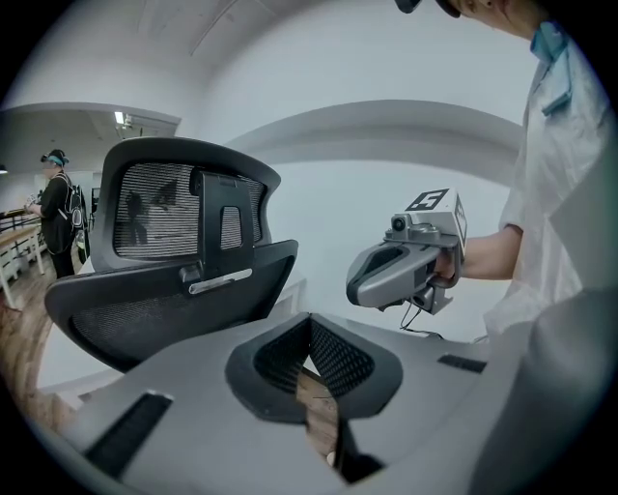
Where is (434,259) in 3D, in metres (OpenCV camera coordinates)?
(0.147, 0.016, 0.142)

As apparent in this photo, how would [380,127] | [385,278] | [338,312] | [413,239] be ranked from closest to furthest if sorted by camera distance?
[385,278], [413,239], [380,127], [338,312]

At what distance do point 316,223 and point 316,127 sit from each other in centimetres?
36.3

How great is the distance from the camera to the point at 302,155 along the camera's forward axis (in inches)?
21.34

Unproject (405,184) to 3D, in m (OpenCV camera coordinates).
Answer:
(0.290, -0.189, 0.378)

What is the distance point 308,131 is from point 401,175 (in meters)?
0.365

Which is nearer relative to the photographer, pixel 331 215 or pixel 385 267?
pixel 385 267

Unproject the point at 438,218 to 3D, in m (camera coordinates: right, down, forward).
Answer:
(0.153, -0.033, 0.138)

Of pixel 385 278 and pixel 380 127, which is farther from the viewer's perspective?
pixel 380 127

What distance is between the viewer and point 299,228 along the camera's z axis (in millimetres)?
634

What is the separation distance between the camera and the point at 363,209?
471 mm

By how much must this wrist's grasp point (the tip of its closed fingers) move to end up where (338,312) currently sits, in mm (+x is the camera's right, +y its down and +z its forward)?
(120, 245, 505)

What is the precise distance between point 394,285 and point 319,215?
47.4 cm

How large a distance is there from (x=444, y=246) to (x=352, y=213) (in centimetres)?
38.4

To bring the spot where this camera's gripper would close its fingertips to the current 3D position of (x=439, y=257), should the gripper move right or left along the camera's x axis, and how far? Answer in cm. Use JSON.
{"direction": "right", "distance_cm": 14.9}

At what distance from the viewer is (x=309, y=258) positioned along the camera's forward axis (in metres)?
0.638

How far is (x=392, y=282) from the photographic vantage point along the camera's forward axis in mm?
124

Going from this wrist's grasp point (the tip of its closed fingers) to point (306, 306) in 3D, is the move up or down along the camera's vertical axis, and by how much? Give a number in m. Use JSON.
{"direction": "down", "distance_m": 0.256}

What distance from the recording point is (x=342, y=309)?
600mm

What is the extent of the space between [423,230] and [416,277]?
6.2cm

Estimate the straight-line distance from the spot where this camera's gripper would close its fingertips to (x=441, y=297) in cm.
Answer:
16.8

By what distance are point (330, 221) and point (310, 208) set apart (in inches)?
4.17

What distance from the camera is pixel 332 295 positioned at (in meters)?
0.613

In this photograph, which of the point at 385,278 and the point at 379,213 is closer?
the point at 385,278

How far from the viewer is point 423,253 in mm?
137

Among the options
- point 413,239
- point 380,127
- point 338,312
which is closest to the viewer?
point 413,239

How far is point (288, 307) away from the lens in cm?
71.4
